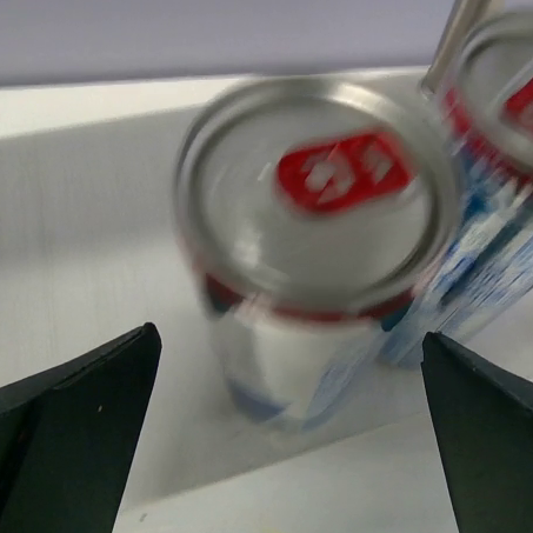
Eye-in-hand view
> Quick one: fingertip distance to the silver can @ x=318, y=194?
7.8 centimetres.
